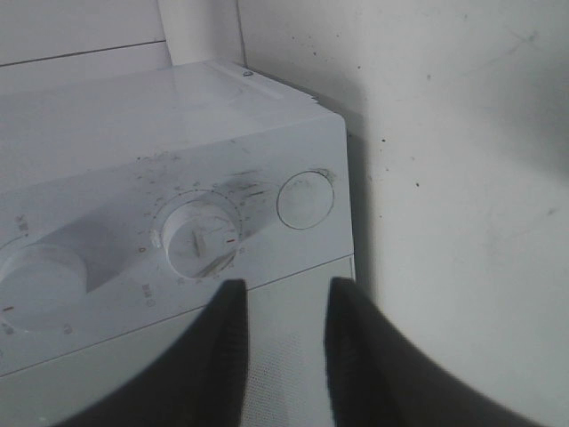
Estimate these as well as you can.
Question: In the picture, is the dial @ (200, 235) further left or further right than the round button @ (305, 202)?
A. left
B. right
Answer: A

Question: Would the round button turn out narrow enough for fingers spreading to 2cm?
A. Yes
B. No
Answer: B

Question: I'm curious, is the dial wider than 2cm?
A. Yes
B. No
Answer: A

